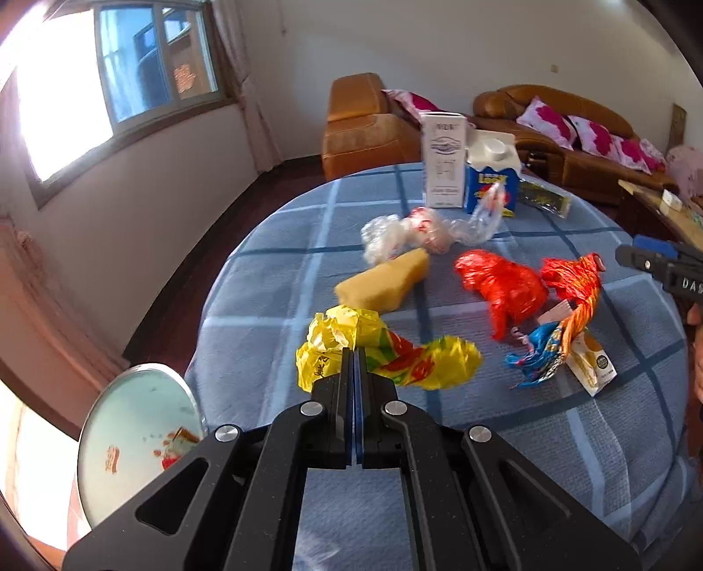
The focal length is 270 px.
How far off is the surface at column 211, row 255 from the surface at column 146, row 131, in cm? 91.5 centimeters
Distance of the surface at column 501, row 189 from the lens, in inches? 10.1 inches
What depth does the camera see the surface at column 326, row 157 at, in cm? 103.8 centimeters
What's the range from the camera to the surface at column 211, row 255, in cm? 158.4 centimeters
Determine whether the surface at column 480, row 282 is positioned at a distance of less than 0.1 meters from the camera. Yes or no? No
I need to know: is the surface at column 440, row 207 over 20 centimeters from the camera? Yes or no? Yes
